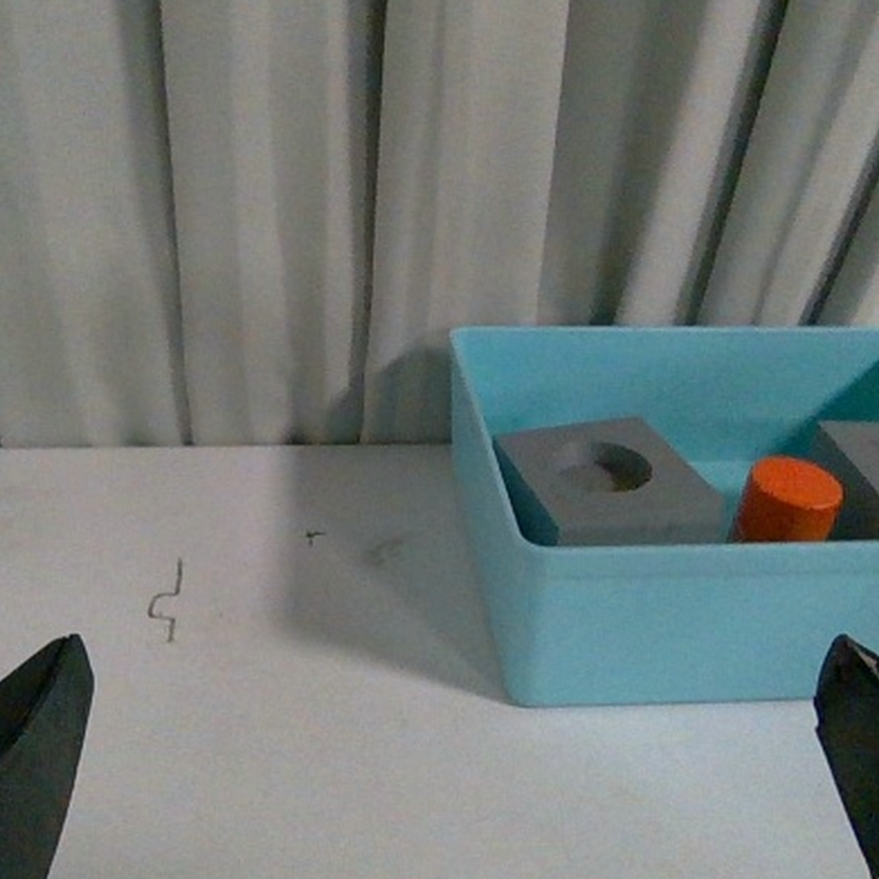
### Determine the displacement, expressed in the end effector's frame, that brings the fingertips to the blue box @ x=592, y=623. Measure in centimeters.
Shift 9.6 centimeters to the right, 19.2 centimeters down and 22.9 centimeters forward.

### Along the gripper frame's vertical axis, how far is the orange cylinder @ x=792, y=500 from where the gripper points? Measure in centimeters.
Move the gripper 16.4 centimeters down.

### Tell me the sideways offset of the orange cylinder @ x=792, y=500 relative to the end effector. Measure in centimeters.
It comes to 20.2 centimeters to the right.

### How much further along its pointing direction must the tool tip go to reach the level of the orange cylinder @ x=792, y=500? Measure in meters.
The orange cylinder @ x=792, y=500 is 0.285 meters ahead.

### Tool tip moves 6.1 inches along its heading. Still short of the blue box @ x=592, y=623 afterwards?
Yes.

